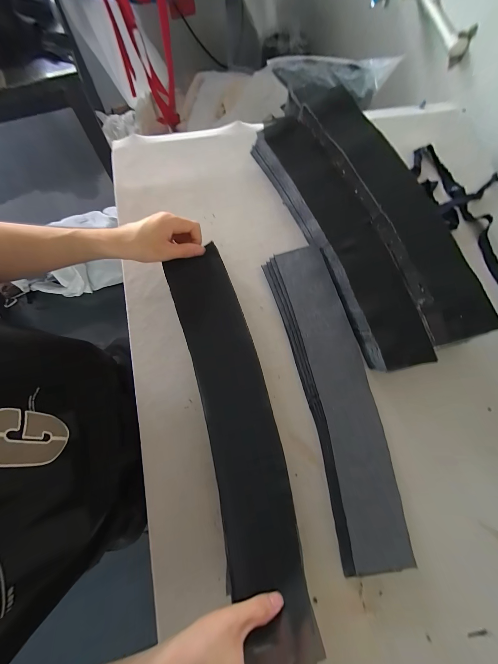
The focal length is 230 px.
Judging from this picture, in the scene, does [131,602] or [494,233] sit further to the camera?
[494,233]

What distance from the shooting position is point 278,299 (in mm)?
424

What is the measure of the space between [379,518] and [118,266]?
49.00 inches

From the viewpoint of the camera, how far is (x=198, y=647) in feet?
0.755

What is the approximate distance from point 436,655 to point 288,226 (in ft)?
2.335

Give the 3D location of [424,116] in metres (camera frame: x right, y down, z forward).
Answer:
(0.391, -0.481, 0.523)

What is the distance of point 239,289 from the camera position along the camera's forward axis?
43.6cm

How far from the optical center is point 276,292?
1.394 ft

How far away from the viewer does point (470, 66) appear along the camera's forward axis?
598 mm

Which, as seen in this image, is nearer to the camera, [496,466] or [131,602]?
[131,602]

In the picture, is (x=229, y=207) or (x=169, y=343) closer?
(x=169, y=343)

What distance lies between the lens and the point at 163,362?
1.309 ft

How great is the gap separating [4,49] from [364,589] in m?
1.318

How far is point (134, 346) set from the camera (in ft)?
1.335

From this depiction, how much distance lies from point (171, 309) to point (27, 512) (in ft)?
0.983

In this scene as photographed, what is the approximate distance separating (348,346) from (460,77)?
833 mm

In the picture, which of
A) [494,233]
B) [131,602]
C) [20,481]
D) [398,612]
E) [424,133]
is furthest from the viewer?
[424,133]

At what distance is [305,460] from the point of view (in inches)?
15.07

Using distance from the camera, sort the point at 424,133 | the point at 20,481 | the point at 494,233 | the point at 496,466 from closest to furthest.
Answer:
1. the point at 20,481
2. the point at 496,466
3. the point at 494,233
4. the point at 424,133

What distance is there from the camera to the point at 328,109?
43.7cm

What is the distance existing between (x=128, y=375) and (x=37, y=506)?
19.1cm

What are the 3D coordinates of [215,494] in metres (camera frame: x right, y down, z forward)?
(-0.054, 0.256, 0.370)

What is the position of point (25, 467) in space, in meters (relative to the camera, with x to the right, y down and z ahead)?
(-0.232, 0.141, 0.243)
